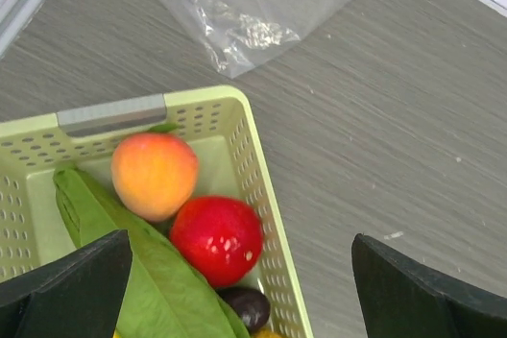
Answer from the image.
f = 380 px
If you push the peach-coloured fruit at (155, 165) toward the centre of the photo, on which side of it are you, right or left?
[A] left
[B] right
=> [A] left
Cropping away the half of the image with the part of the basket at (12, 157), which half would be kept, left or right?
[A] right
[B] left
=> [A] right
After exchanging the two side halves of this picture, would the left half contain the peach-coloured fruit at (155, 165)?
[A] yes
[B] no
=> [B] no
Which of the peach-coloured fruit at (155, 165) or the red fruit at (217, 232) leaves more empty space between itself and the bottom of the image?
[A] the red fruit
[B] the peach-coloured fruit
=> [B] the peach-coloured fruit
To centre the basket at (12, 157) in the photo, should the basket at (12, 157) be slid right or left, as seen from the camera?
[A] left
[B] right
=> [B] right
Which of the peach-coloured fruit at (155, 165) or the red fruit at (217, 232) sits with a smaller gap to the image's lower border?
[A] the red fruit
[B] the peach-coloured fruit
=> [A] the red fruit
